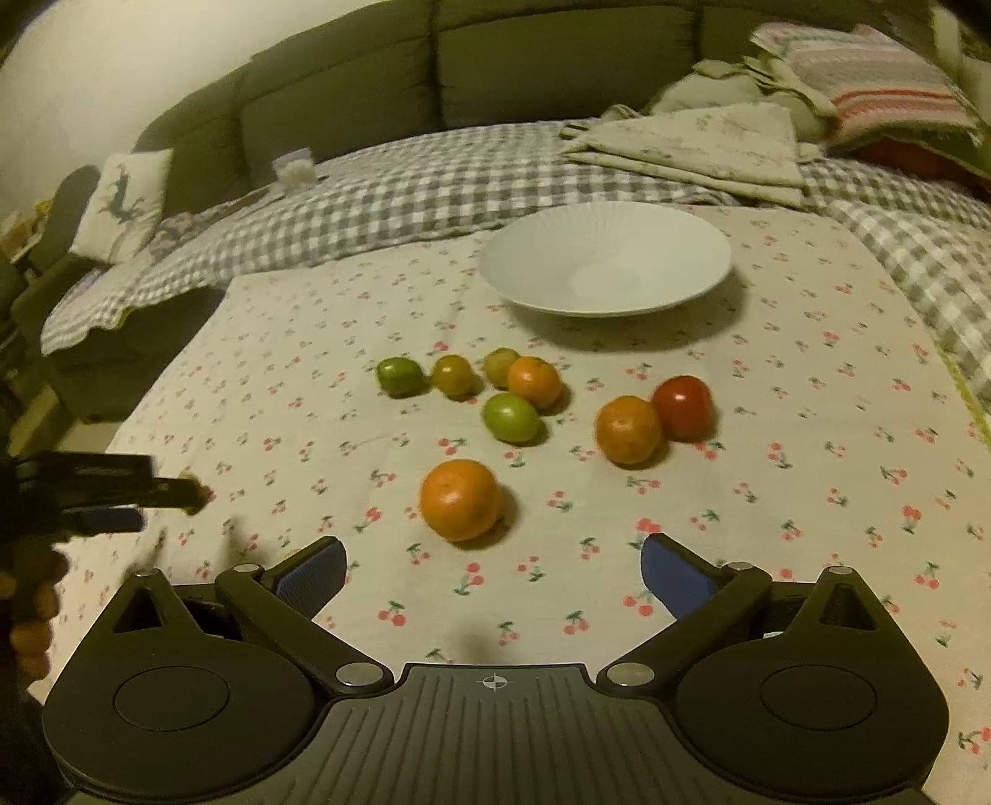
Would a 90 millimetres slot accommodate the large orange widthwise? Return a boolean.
True

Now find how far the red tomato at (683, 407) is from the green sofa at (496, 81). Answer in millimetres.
Approx. 935 millimetres.

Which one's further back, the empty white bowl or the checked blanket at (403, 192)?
The checked blanket.

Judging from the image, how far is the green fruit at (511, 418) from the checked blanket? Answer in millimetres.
Approx. 422 millimetres.

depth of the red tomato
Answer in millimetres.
Approx. 239 millimetres.

